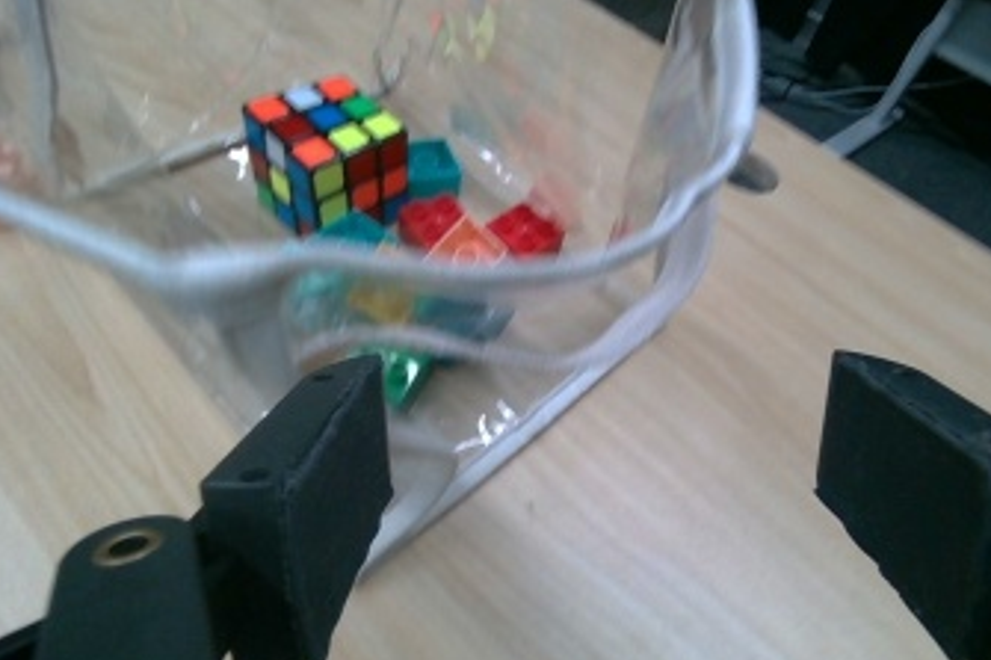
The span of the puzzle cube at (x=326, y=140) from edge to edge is 8 centimetres.
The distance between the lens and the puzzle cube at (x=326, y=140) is 29 centimetres.
